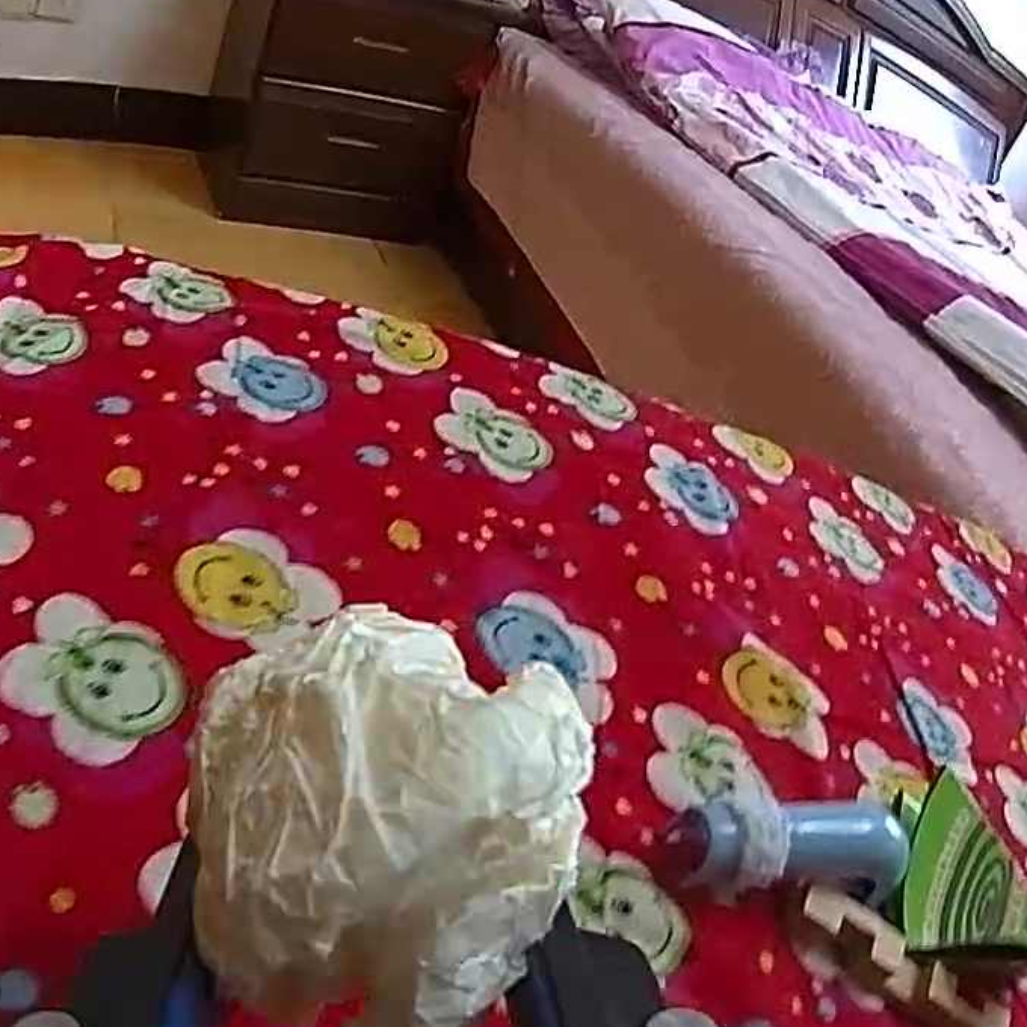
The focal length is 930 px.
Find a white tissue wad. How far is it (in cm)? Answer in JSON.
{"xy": [384, 819], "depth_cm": 8.6}
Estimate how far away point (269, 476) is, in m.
0.24
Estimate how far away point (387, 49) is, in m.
1.38
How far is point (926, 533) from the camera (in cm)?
35.5
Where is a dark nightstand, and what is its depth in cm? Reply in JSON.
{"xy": [342, 62], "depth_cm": 138.4}
